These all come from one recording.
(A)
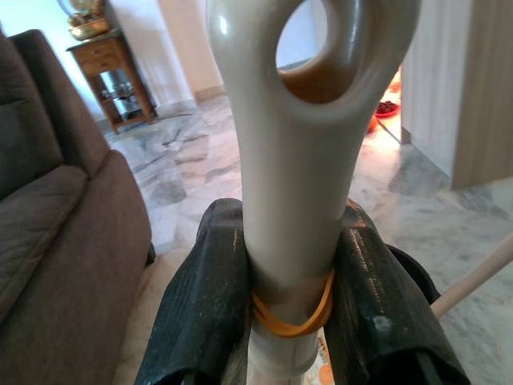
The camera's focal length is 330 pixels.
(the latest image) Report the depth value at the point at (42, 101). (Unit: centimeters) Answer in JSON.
{"answer_cm": 87.2}
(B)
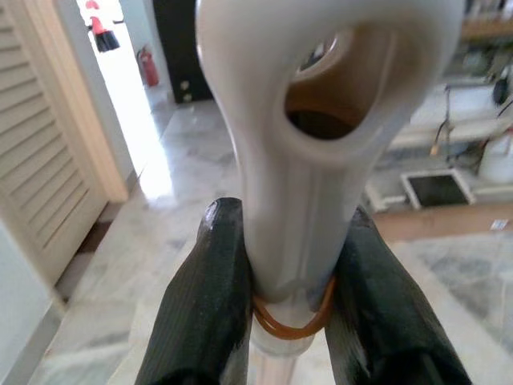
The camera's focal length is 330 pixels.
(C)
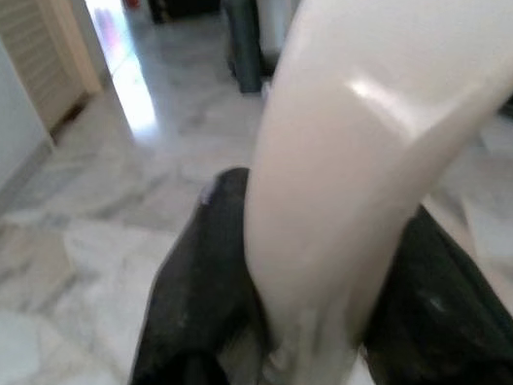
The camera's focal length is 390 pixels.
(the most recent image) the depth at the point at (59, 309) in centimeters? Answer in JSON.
{"answer_cm": 106.3}
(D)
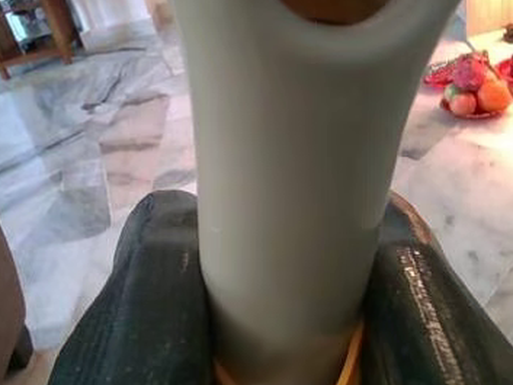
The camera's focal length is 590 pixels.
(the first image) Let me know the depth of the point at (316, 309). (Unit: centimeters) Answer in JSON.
{"answer_cm": 7.2}
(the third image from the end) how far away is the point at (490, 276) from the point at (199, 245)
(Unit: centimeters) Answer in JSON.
{"answer_cm": 130.2}
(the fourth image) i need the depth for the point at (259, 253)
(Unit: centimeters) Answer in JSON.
{"answer_cm": 6.3}
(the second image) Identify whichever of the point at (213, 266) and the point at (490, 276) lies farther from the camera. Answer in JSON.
{"answer": "point at (490, 276)"}
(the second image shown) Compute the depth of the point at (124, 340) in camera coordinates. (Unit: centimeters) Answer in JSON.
{"answer_cm": 101.2}
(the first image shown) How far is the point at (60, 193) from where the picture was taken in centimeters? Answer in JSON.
{"answer_cm": 82.1}
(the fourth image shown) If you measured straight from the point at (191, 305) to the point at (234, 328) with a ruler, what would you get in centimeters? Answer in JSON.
{"answer_cm": 0.8}
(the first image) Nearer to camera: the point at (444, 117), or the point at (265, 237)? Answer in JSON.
{"answer": "point at (265, 237)"}
